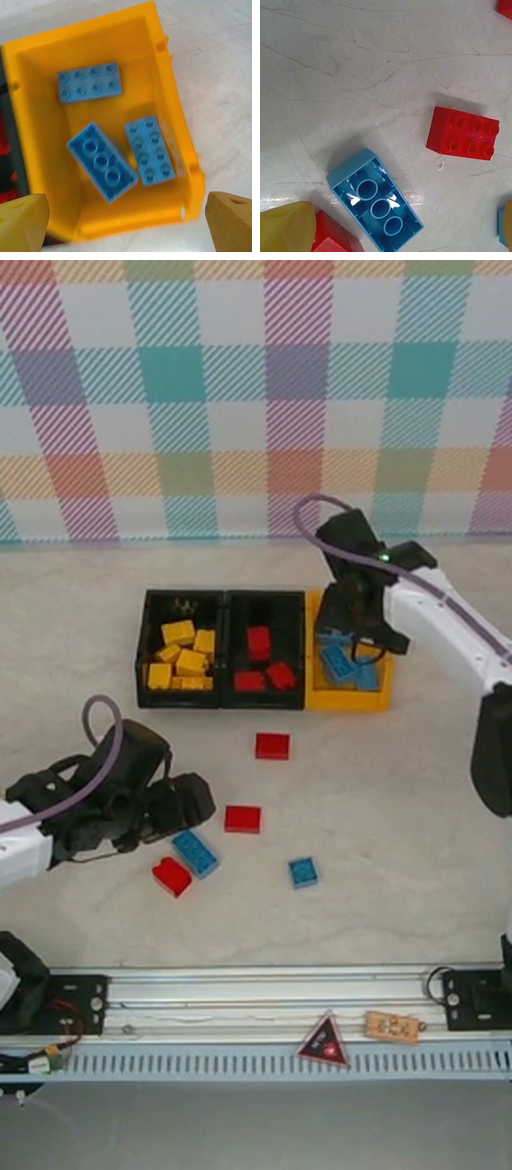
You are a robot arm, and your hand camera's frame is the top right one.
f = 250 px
Q: the upturned blue brick near (x=375, y=203) less than 0.05 m from the end effector fingertips
Answer yes or no.
A: No
